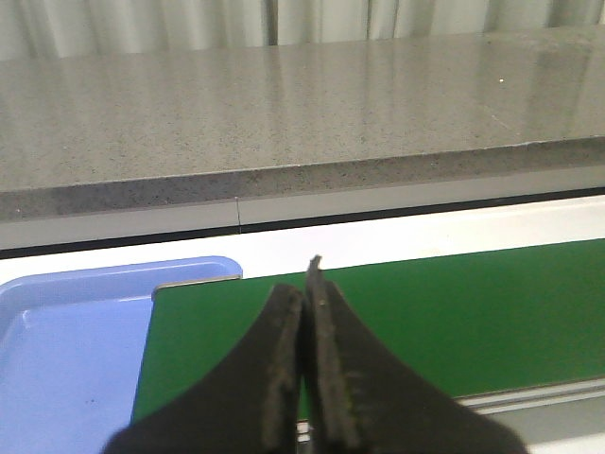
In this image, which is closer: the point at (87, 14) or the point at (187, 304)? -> point at (187, 304)
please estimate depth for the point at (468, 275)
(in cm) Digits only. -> 42
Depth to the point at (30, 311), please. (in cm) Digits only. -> 49
